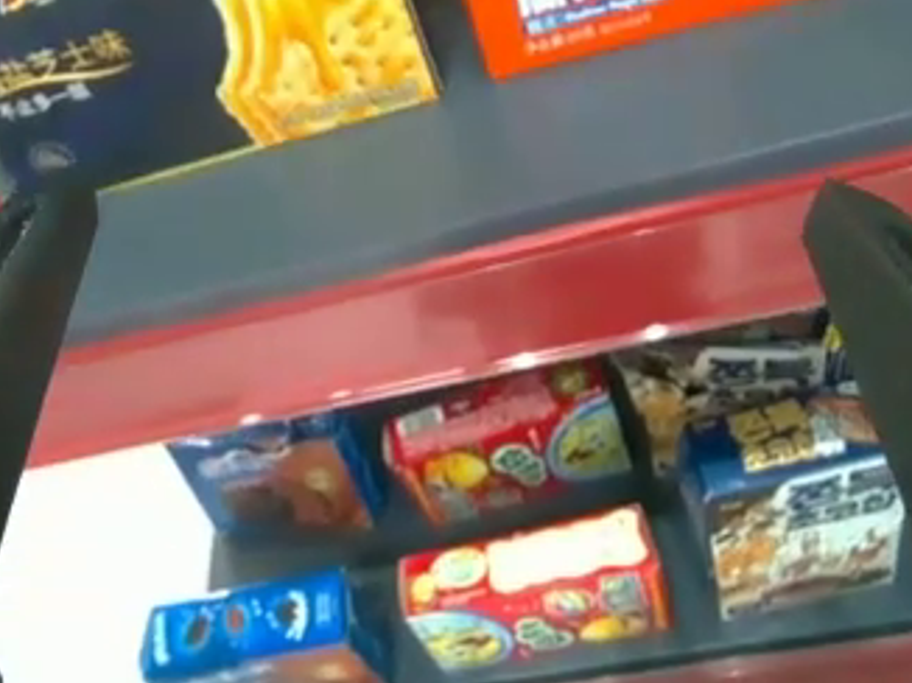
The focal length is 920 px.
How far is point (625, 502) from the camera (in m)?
0.655
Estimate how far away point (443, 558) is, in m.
0.567
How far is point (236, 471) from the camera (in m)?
0.663
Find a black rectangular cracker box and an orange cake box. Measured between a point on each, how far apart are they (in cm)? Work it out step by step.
Black rectangular cracker box: at (158, 12), depth ≈ 29.7 cm
Orange cake box: at (530, 594), depth ≈ 54.0 cm
Offset across the image ≈ 32.0 cm
Depth offset = 54.0 - 29.7 = 24.3 cm
Distance = √(offset across the image² + depth offset²) = √(32.0² + 24.3²) = 40.2 cm
